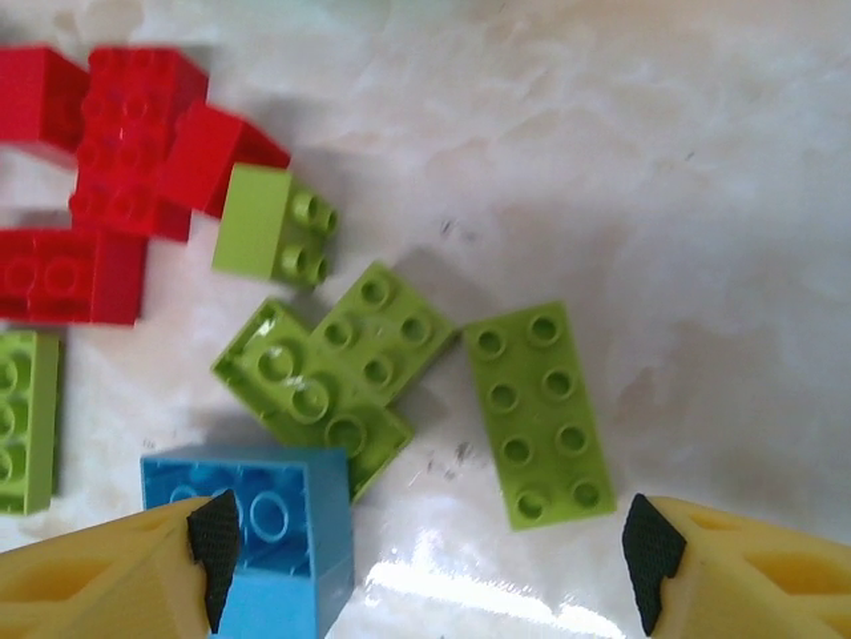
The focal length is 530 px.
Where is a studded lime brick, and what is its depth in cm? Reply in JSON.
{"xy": [533, 396], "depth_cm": 15.4}
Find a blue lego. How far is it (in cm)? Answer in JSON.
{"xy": [294, 578], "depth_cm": 14.0}
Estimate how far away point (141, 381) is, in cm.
18.8
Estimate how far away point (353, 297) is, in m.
0.155
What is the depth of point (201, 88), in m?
0.186
